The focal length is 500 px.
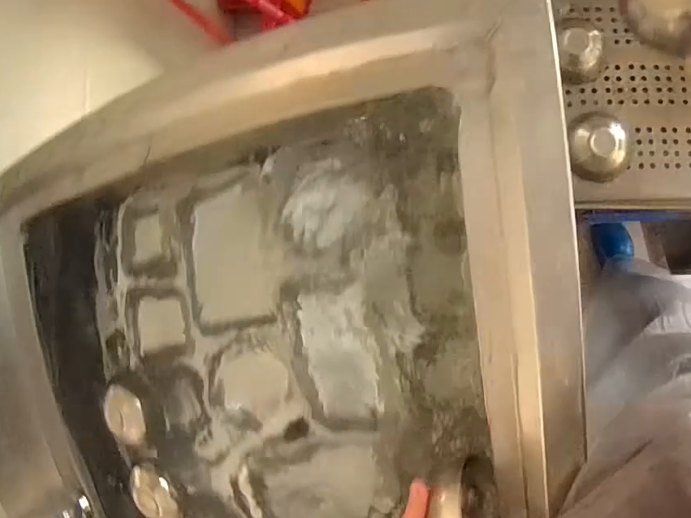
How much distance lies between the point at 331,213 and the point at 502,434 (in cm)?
24.2

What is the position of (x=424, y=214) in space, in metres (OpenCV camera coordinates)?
(0.066, -0.037, 0.419)

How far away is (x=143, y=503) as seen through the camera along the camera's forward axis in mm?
592

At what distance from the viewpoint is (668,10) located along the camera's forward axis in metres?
0.319

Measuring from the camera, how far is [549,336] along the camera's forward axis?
1.154 feet

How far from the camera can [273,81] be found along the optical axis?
1.383 feet

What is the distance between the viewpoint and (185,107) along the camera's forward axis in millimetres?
464

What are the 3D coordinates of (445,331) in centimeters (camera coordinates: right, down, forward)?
(8.8, 6.4, 42.8)

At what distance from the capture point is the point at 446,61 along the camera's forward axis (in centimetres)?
36.5

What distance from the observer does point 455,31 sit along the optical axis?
0.361 m

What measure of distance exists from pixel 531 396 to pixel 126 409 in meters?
0.493

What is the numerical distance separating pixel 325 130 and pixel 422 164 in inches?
3.60

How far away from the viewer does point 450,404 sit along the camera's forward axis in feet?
1.379

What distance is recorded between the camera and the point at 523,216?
353mm

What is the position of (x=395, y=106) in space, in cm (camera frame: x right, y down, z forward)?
(3.5, -12.4, 39.3)
